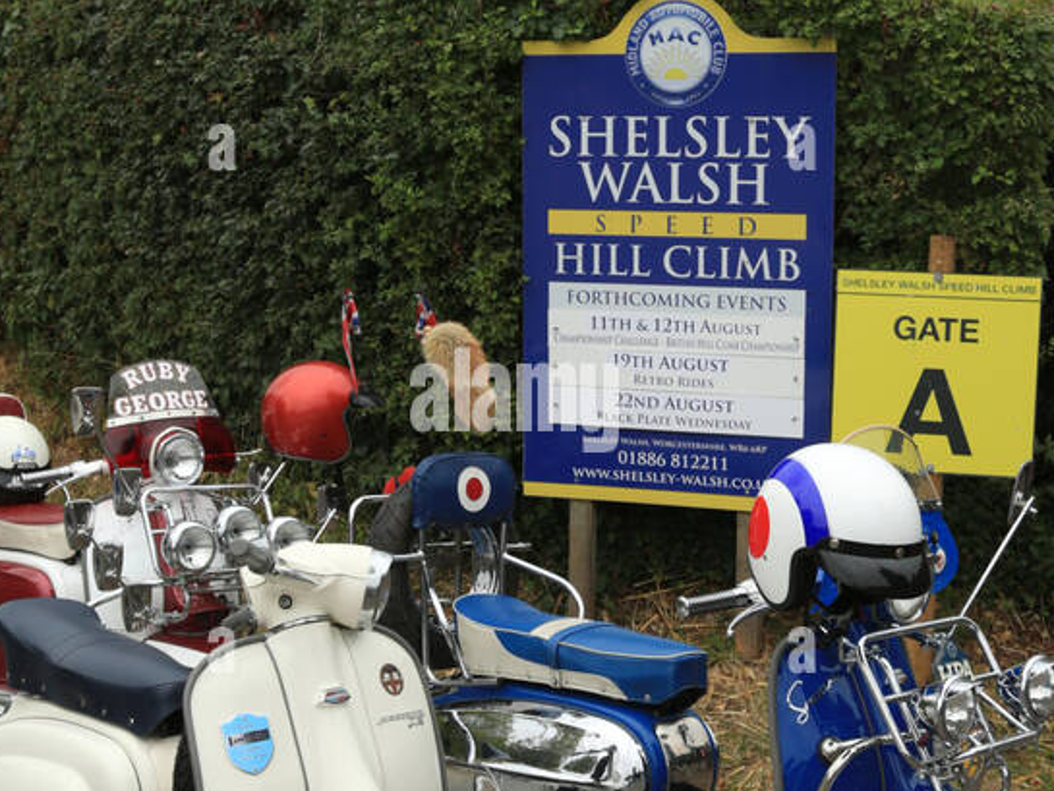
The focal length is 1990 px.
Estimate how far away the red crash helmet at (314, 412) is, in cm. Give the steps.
Edge pixels: (312, 360), (313, 462)
Physical span: about 28.8 cm
Apparent span = sqrt((313 - 312)^2 + (462 - 360)^2) = 102 px
Distance from the camera = focal length * physical span / apparent span = 1990 * 28.8 / 102 = 561.9 cm
